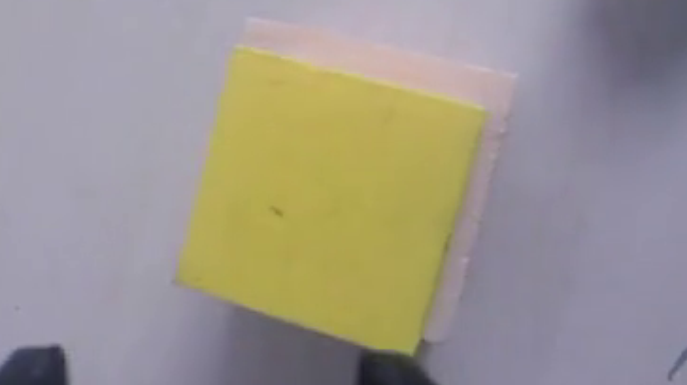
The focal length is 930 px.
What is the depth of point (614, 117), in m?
0.323
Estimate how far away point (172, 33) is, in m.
0.362
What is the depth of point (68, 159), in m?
0.374
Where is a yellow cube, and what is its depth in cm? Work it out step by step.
Location: (335, 195)
Opposite edges: (298, 323), (361, 76)
Size in the image = sqrt((361 - 298)**2 + (323 - 76)**2) = 255 px
Actual size ~ 5.8 cm
Distance = focal length * actual size / size in the image = 930 * 5.8 / 255 = 21.2 cm
